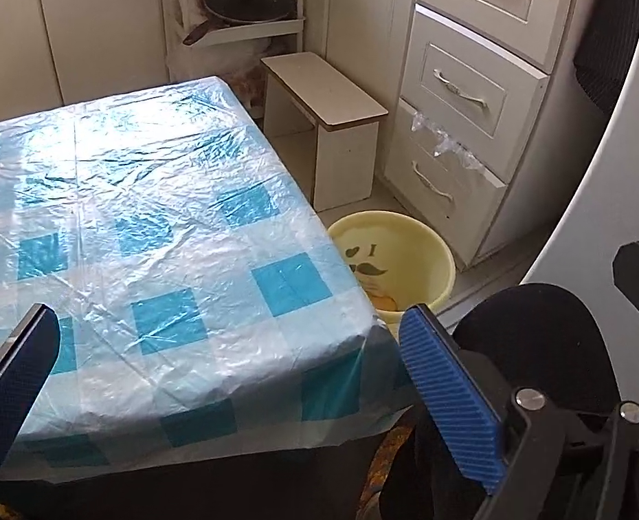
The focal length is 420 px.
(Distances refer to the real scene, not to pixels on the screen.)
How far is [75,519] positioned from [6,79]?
120.4 centimetres

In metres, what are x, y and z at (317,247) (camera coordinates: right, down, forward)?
(-0.002, -0.011, 0.403)

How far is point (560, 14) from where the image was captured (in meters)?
0.483

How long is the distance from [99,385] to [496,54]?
2.394 ft

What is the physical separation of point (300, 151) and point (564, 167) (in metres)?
0.738

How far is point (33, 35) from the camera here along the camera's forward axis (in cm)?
88.4

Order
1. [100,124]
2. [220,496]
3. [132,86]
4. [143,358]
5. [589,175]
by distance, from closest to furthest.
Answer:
[143,358] → [589,175] → [100,124] → [220,496] → [132,86]

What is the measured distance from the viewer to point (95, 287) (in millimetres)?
345

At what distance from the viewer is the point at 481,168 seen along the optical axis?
0.759 metres

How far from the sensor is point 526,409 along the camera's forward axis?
7.4 cm

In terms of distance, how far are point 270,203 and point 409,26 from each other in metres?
0.589

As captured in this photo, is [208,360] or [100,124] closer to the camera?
[208,360]

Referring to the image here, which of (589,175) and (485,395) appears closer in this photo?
(485,395)

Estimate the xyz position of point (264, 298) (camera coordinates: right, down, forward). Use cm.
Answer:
(-4.7, 3.3, 36.1)

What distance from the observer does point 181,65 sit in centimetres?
107.7

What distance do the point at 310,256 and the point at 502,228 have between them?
24.10 inches

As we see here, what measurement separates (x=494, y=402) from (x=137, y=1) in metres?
1.317

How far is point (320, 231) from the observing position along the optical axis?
1.381ft

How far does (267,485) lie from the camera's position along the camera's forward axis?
637 mm

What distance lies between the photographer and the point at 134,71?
3.777ft

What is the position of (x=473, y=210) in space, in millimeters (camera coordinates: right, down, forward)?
(315, -89, 818)

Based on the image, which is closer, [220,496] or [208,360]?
[208,360]

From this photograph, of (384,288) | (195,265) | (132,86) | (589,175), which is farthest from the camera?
(132,86)
